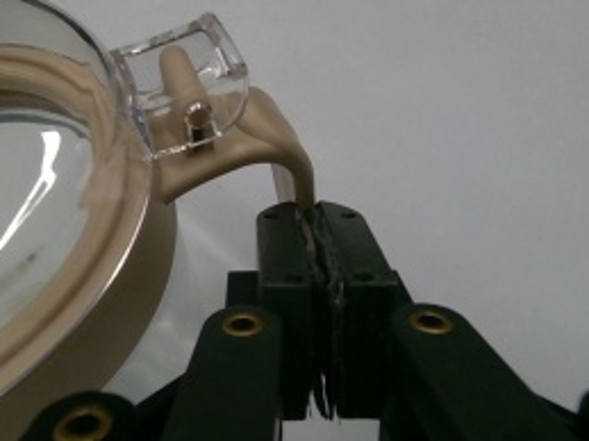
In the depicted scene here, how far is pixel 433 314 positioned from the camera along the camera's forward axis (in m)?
0.072

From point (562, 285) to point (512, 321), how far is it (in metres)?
0.023

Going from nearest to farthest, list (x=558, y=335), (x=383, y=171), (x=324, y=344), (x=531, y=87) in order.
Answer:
(x=324, y=344)
(x=558, y=335)
(x=383, y=171)
(x=531, y=87)

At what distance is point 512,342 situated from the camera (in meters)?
0.156

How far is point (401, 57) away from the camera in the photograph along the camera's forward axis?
9.28 inches

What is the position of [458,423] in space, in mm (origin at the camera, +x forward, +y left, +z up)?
(53, -17, -21)

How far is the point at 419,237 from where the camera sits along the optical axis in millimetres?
178

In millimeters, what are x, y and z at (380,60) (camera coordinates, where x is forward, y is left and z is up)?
(234, -40, 76)

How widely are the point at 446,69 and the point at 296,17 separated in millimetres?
82

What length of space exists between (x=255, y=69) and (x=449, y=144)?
0.095 m

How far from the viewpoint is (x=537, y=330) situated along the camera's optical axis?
6.23 inches

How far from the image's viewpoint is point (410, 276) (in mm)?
169

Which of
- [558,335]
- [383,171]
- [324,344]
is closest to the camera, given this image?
[324,344]

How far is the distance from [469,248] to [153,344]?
0.111m

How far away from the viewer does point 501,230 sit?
180 mm

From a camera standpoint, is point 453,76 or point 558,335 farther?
point 453,76

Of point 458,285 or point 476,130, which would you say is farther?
point 476,130

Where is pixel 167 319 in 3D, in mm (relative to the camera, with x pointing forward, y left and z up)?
(159, 42, -32)

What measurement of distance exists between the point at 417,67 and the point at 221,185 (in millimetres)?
111

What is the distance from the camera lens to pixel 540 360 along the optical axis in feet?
0.501

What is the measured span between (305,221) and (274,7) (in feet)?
0.634

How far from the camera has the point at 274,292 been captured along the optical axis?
0.078m

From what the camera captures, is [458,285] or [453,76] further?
[453,76]
